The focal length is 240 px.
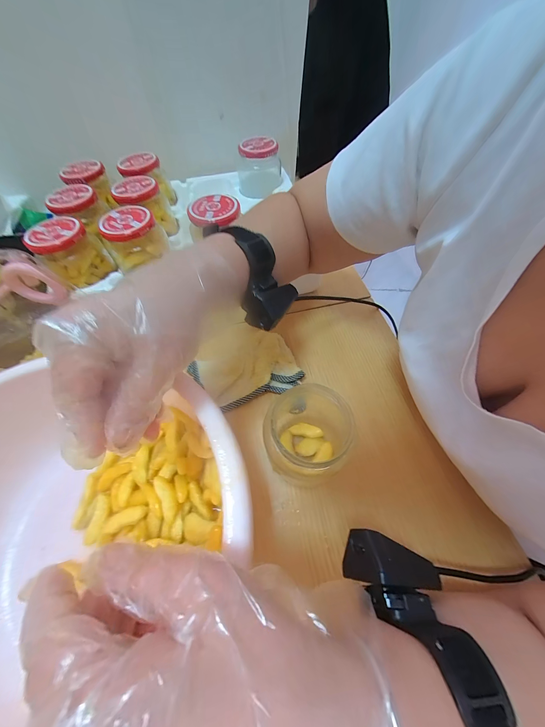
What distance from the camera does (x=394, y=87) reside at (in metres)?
0.67

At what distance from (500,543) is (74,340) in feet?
1.36

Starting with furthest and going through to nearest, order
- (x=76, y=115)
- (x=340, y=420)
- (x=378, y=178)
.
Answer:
(x=76, y=115)
(x=340, y=420)
(x=378, y=178)

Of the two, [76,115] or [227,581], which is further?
[76,115]

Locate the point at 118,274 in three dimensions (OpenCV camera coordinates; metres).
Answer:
(-0.230, -0.133, 0.359)

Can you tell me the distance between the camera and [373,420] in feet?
1.04

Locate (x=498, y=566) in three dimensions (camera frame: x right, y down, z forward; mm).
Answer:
(221, 199, 235)

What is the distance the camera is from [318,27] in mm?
426

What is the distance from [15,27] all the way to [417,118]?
0.49m

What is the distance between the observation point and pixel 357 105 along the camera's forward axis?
633 millimetres

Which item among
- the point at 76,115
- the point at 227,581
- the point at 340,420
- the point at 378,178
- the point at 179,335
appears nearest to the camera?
the point at 227,581

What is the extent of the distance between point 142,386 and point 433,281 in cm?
24.6

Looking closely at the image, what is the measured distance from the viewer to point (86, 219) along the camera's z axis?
0.37 m

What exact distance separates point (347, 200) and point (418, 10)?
2.856ft

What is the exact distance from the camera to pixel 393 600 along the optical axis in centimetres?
15.0

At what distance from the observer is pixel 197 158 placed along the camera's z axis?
0.60 metres

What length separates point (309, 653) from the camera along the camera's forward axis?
96 millimetres

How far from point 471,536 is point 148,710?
318mm

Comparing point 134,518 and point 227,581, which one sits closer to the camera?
point 227,581

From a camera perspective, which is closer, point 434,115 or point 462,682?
point 462,682

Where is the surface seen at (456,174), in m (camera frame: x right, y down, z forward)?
(0.130, -0.134, 0.170)

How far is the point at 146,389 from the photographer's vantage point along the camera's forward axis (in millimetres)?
149

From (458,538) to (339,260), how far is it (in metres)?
0.34
